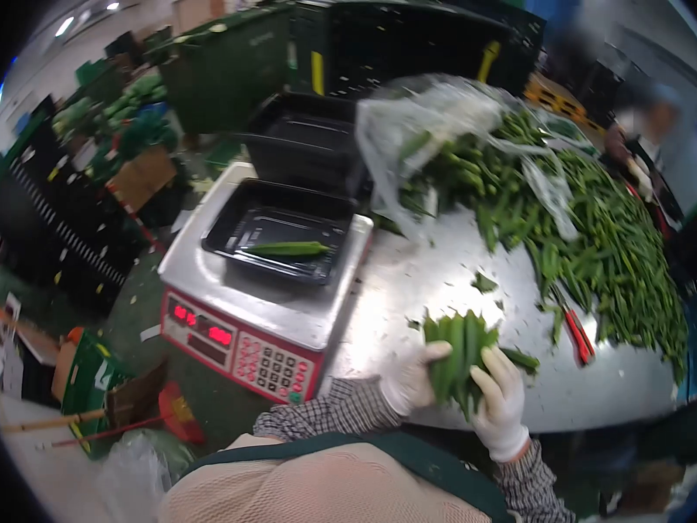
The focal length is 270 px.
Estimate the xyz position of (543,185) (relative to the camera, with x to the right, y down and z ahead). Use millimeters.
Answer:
(454, -182, 487)

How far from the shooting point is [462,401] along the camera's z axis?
0.27m

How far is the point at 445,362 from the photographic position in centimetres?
28.1

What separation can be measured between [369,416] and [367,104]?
41.4 centimetres

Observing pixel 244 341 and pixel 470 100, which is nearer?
pixel 244 341

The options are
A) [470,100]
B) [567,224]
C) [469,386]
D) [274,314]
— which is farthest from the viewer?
[567,224]

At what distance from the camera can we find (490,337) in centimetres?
30.0

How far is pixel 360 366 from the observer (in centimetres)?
40.4

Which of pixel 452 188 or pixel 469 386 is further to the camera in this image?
pixel 452 188

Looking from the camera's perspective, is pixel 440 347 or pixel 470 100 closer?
pixel 440 347

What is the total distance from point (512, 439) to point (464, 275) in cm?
32.1

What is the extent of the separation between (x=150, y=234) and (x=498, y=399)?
1.98 metres

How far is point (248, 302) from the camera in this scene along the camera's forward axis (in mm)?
347

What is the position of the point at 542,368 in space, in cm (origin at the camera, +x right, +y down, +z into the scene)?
(36.6, 20.5, 37.9)

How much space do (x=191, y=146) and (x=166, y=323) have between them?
2.18m

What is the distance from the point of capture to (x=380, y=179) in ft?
1.30

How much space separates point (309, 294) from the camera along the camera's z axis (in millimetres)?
359

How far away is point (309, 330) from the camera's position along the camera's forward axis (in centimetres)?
32.8

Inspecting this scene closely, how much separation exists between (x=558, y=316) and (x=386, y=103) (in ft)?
1.75

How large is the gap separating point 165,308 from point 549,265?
773 millimetres

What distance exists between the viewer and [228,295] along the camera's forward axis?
0.35 m

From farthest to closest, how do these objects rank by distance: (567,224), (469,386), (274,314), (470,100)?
(567,224)
(470,100)
(274,314)
(469,386)

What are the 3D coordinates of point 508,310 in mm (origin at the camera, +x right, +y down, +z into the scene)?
(308, 95, 442)
